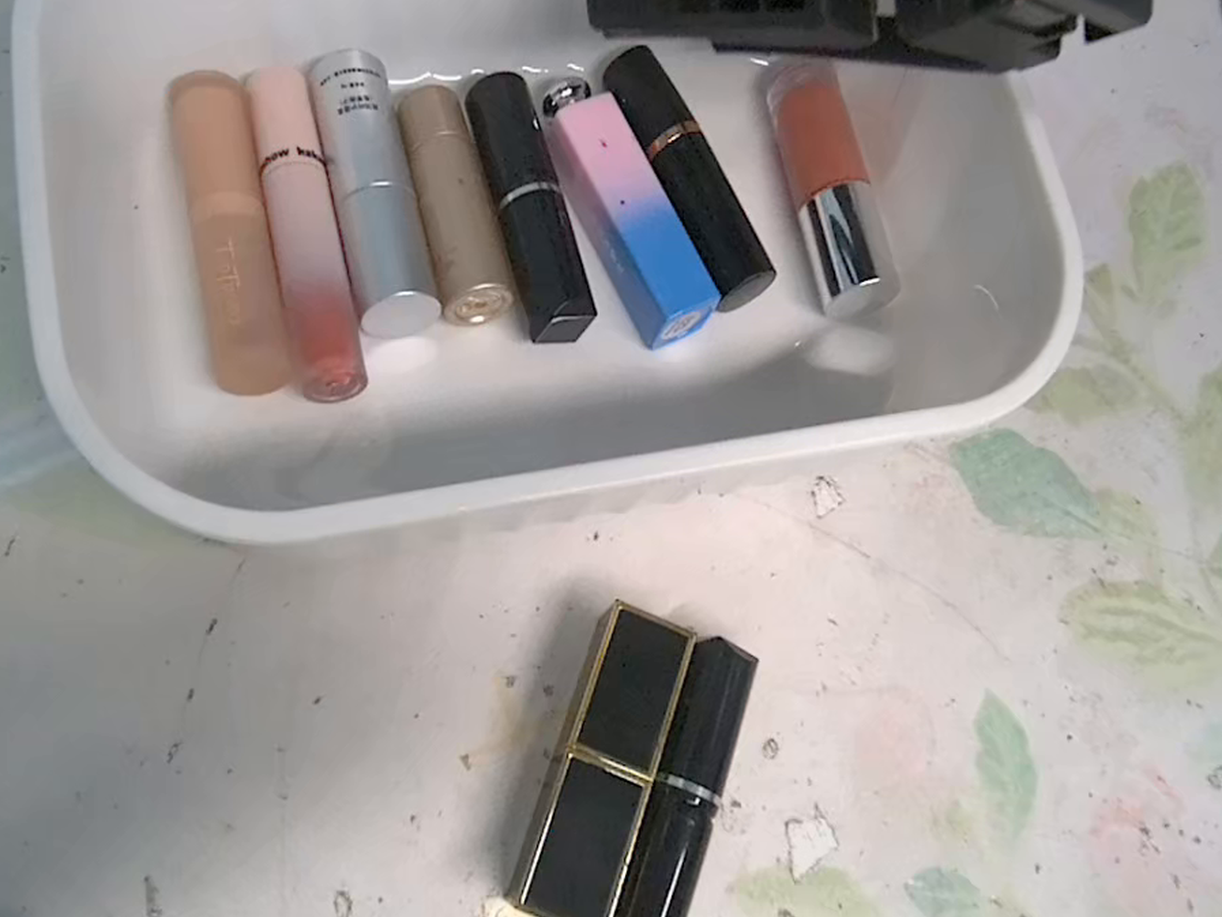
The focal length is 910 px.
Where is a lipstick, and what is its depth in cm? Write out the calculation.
Position in the image: (353, 109)
Edge pixels: (339, 51), (405, 335)
Size in the image = √((405 − 339)² + (335 − 51)²) = 292 px
Physical size ≈ 8.1 cm
Distance from the camera = focal length × physical size ÷ size in the image = 910 × 8.1 ÷ 292 = 25.2 cm
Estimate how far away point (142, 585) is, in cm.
23.9
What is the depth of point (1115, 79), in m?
0.332
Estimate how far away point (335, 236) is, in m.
0.250
